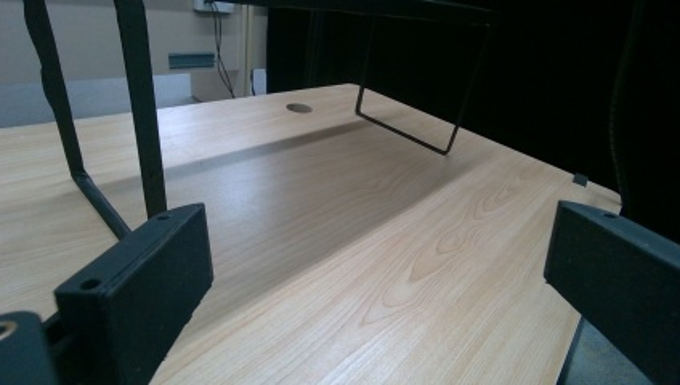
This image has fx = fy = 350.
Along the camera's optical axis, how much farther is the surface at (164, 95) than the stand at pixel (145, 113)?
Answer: It's 208.2 cm farther away.
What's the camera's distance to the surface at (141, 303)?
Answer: 6.3 cm or so.
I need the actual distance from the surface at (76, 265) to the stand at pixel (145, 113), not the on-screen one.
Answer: Somewhere around 19.1 cm.
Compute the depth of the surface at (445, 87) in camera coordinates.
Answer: The camera is 124.8 cm from the surface at (445, 87).
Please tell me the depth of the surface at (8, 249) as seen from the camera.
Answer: Its depth is about 34.1 cm.
